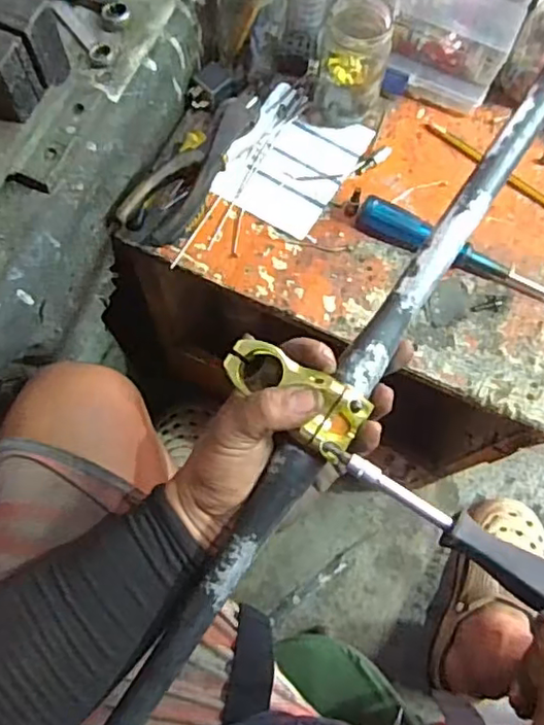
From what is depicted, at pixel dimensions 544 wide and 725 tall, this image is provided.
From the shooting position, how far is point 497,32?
610 mm

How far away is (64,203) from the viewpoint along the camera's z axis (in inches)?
20.28

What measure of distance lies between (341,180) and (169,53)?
192 mm

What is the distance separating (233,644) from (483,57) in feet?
1.853

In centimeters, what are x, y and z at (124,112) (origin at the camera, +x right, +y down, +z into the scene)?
(-12.7, -21.3, 54.5)

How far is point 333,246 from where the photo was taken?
593 mm

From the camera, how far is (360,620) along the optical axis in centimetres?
94.1

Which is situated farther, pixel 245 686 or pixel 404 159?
pixel 404 159

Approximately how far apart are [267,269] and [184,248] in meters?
0.078

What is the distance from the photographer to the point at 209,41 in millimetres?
619

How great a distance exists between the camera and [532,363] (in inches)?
22.36

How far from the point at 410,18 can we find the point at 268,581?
74.4 cm

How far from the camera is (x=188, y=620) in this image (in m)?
0.398

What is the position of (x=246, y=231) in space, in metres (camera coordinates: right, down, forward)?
(-0.024, -0.121, 0.592)

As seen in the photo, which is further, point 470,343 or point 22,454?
point 470,343

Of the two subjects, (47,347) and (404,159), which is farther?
(404,159)

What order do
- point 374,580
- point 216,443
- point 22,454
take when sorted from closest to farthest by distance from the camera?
point 216,443, point 22,454, point 374,580

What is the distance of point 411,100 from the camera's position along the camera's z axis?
2.106ft

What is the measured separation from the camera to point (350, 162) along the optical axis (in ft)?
2.028

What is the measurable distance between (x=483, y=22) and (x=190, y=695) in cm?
64.0

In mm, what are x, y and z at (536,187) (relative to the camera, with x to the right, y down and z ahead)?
(250, -166, 618)

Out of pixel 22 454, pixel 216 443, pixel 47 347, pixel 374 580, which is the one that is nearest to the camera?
pixel 216 443

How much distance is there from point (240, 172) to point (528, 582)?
1.403 feet
